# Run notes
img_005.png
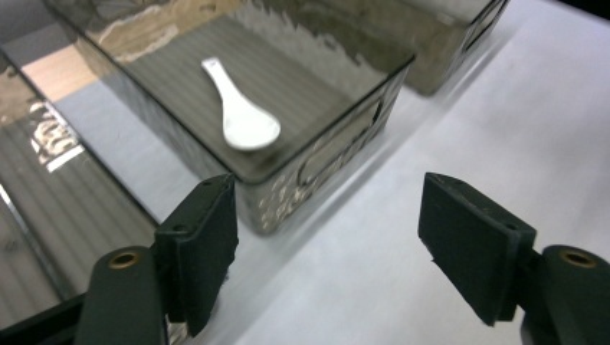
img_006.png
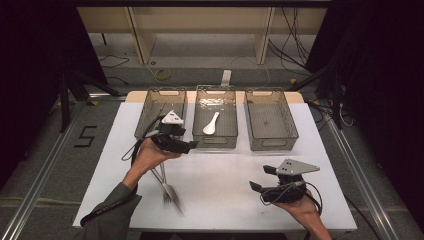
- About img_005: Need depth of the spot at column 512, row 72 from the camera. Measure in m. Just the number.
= 0.32
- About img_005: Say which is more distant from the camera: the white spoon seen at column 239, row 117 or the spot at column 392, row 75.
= white spoon seen at column 239, row 117
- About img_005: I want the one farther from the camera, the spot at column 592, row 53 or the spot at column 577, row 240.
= spot at column 592, row 53
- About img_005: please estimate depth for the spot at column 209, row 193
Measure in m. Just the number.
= 0.08
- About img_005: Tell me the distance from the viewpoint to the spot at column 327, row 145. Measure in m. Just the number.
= 0.19
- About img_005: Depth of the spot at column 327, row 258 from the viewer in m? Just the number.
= 0.21
